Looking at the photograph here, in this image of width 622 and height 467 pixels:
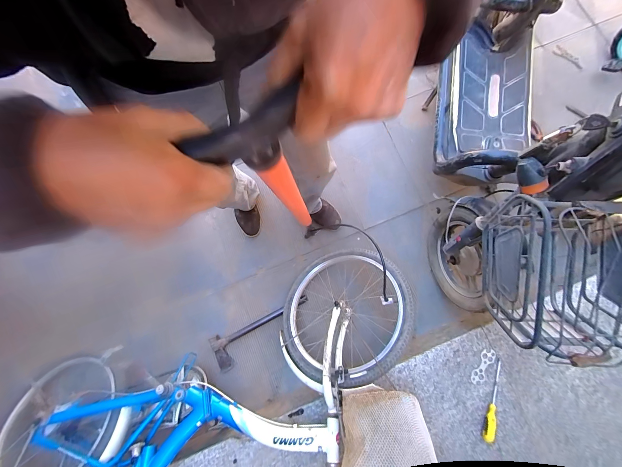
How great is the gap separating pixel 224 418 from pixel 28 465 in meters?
0.630

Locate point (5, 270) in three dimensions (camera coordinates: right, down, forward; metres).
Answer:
(-1.206, 0.148, 1.062)

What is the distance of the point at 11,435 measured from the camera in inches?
34.80

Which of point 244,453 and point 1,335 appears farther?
point 1,335

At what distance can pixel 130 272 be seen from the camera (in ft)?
3.808

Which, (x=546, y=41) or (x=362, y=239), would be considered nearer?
(x=362, y=239)

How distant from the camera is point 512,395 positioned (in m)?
0.814

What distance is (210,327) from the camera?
3.545ft

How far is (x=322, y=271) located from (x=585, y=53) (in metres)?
1.471

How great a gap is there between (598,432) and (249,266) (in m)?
1.230

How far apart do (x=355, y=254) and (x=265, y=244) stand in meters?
0.387

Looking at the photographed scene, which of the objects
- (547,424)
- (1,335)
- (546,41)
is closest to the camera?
(547,424)

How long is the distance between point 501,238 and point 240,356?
3.157ft

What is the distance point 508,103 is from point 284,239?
35.93 inches

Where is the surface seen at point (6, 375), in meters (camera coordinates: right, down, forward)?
(-1.161, 0.543, 1.025)

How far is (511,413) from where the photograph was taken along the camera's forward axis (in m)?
0.804

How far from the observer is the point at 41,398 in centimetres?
88.7

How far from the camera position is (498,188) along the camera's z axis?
1071mm

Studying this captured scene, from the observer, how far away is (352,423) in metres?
0.650

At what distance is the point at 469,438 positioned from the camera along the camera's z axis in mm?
789

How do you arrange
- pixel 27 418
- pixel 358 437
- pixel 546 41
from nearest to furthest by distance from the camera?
1. pixel 358 437
2. pixel 27 418
3. pixel 546 41

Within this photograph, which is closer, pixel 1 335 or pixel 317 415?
pixel 317 415

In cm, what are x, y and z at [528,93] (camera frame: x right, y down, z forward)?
(68.8, -44.2, 84.1)
